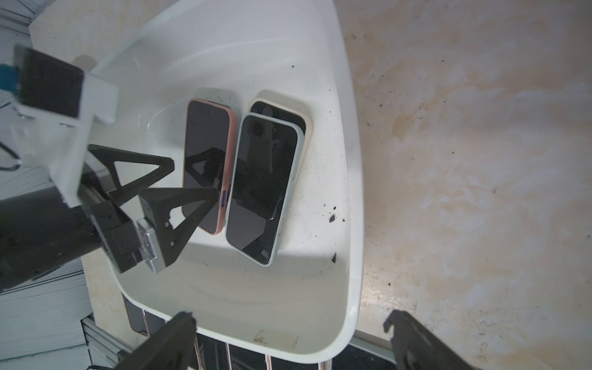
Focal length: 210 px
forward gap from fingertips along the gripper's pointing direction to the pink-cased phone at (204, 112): 19.3 cm
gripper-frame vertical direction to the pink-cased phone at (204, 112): up
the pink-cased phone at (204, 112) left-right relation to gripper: left
